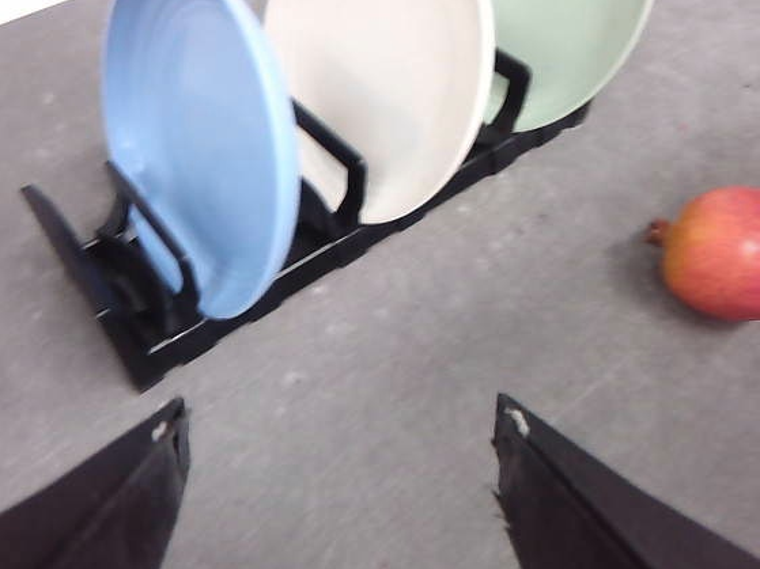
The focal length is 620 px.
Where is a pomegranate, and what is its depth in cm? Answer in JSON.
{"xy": [710, 245], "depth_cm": 35.6}
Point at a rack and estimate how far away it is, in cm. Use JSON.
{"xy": [157, 329], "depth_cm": 37.9}
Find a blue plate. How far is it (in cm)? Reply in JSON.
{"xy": [196, 105], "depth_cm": 37.9}
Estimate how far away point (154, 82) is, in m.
0.403
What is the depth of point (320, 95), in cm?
45.6
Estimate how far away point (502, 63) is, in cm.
44.9
